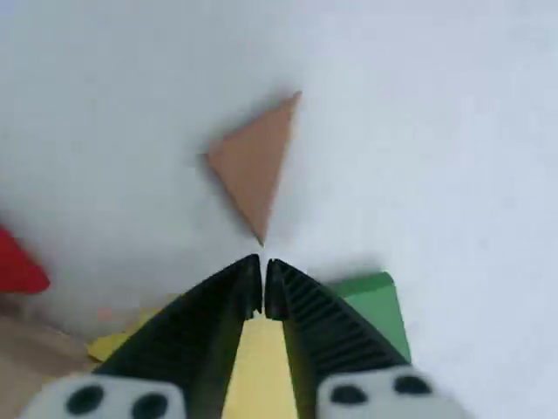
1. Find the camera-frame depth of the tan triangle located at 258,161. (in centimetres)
12.6 centimetres.
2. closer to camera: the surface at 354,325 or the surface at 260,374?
The surface at 354,325.
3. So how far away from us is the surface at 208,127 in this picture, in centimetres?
12.4 centimetres.
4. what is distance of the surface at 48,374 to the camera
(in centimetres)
13.5 centimetres.
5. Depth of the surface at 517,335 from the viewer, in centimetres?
14.5 centimetres.
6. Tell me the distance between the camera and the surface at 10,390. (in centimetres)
13.4 centimetres.
